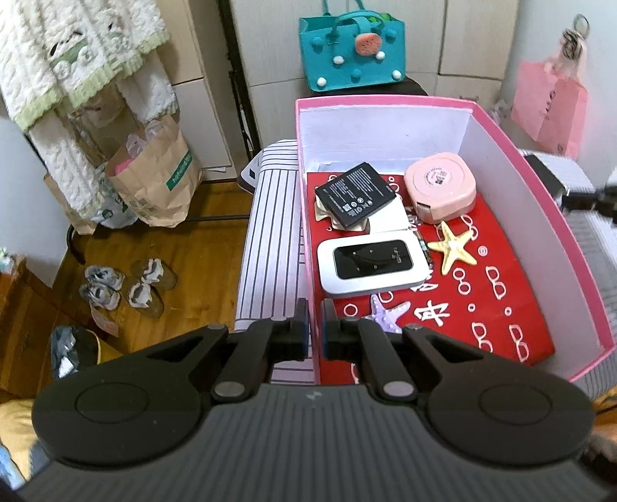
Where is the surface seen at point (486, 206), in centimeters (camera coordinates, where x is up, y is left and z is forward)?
(3.7, -19.5, 27.6)

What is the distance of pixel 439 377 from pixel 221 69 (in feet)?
4.106

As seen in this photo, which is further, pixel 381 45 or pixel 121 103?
pixel 121 103

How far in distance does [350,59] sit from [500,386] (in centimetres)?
82.3

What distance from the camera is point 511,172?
8.83 inches

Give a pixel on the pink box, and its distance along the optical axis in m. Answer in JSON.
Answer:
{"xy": [540, 216], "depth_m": 0.190}

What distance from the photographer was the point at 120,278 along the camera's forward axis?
1.023 metres

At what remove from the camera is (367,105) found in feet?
0.883

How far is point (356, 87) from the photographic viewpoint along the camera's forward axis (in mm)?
762

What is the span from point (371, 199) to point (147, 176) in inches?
33.08

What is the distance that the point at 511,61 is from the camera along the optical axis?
0.800m

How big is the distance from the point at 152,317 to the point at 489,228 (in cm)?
111.0

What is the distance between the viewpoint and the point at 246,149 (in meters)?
1.371

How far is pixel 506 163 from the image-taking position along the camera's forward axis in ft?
0.758

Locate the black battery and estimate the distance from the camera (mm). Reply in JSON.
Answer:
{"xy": [355, 195], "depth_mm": 268}

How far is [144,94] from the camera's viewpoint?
32.04 inches

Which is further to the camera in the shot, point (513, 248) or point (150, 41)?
point (150, 41)

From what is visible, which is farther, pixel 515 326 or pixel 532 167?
pixel 532 167

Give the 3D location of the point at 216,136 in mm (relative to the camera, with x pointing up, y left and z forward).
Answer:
(444, 409, 1134)
